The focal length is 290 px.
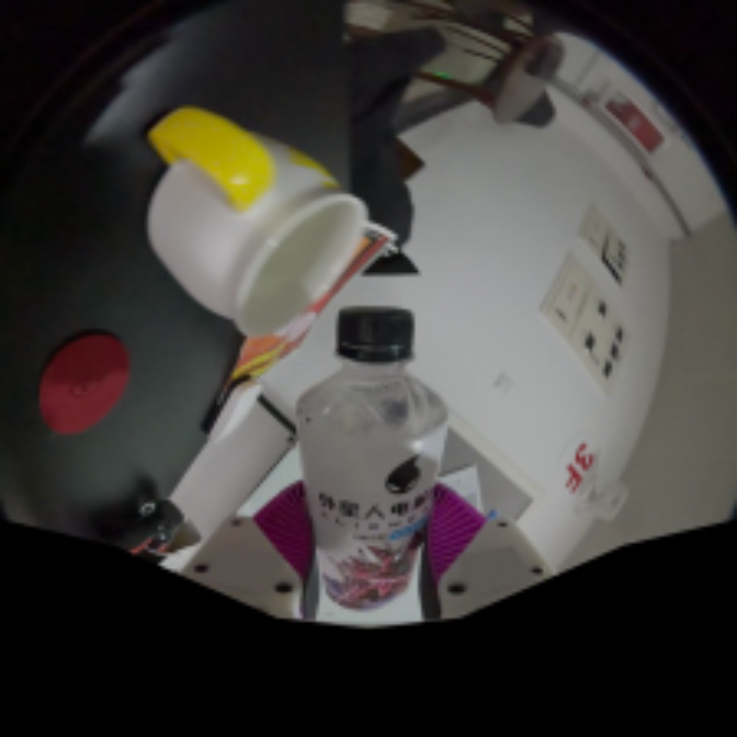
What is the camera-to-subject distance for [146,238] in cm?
10.7

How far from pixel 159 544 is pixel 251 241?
0.547 m

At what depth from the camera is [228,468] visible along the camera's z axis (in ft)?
3.642

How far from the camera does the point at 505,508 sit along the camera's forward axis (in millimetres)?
1192

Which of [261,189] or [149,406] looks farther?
[149,406]

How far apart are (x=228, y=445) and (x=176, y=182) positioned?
123.8 cm

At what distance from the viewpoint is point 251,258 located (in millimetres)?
88

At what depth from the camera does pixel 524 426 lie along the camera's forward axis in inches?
49.11

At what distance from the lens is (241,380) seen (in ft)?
1.290

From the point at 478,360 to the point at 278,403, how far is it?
90.8 centimetres

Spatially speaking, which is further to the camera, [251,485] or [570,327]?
[570,327]

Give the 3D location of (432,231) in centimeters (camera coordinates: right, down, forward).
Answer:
(31.5, -67.1, 129.1)

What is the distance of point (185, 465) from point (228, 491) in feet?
2.753

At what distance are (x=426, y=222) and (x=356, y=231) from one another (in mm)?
1356

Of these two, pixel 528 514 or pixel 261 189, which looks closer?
pixel 261 189

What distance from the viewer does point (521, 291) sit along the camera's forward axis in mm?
1300

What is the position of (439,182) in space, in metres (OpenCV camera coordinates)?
(0.389, -1.026, 1.323)

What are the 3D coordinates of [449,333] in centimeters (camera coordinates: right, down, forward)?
(35.9, -15.1, 125.6)

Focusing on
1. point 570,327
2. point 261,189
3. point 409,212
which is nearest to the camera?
point 261,189

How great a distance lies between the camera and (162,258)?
0.330ft

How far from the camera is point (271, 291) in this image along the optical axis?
138 millimetres

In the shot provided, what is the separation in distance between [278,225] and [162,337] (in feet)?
0.535

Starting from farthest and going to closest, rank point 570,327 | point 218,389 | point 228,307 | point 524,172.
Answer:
point 524,172, point 570,327, point 218,389, point 228,307
